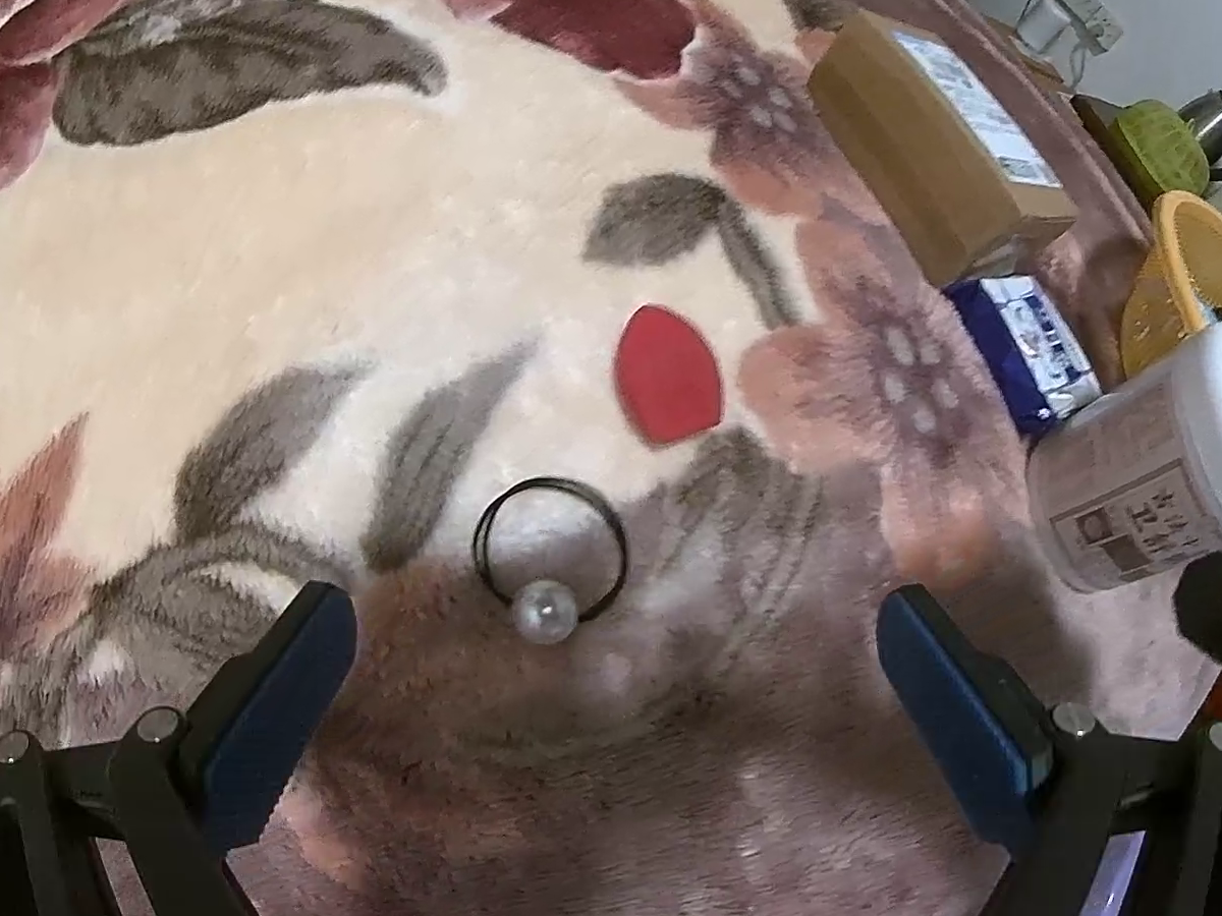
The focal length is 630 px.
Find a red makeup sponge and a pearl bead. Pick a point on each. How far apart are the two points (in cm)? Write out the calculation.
Red makeup sponge: at (669, 388), depth ≈ 23.4 cm
Pearl bead: at (545, 614), depth ≈ 20.8 cm
Difference in the image plane ≈ 9.0 cm
Depth difference = 23.4 − 20.8 = 2.6 cm
Straight-line distance = √(difference in the image plane² + depth difference²) = √(9.0² + 2.6²) = 9.4 cm
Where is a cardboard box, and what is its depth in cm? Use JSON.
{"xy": [931, 162], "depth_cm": 30.8}
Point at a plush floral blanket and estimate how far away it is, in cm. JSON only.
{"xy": [217, 302], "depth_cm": 22.2}
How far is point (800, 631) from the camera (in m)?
0.234
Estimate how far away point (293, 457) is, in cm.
20.3
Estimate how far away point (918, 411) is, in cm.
27.6
